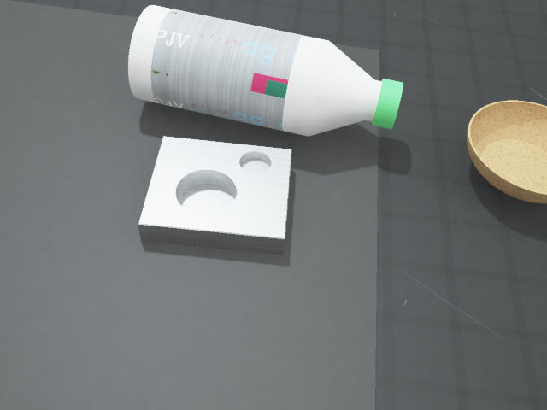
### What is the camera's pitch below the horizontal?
50 deg.

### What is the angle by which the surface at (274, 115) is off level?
84 deg.

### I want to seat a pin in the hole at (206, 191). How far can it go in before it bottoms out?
1.2 cm.

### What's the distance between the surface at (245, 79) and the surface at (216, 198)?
7.4 cm.

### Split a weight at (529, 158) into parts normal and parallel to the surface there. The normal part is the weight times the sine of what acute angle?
90 deg.

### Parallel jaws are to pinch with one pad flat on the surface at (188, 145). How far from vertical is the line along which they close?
0 deg.

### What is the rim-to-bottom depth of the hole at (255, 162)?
0.6 cm.

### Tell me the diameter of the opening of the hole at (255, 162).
1.9 cm.

